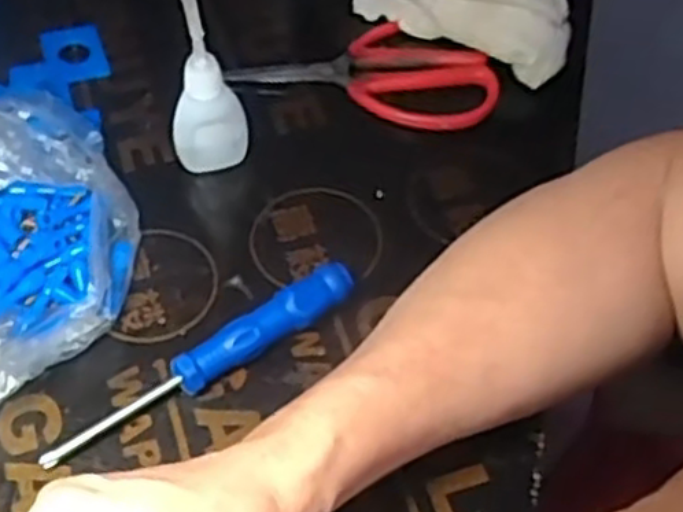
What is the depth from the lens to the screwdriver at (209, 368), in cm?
39.8
